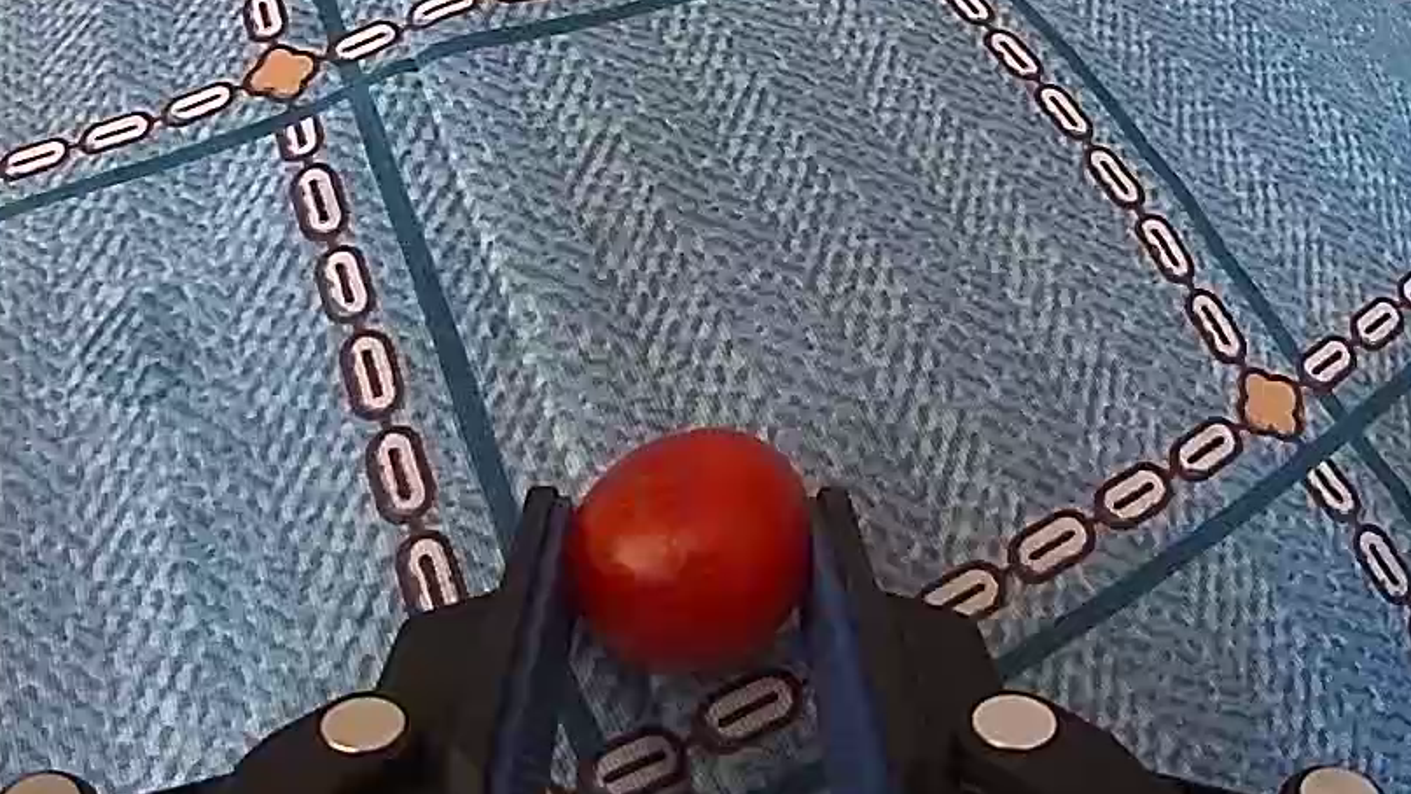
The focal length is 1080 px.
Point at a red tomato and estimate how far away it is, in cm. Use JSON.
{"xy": [686, 548], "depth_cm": 10.7}
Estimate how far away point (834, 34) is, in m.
0.195
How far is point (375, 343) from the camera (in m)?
0.149
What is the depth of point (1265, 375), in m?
0.154
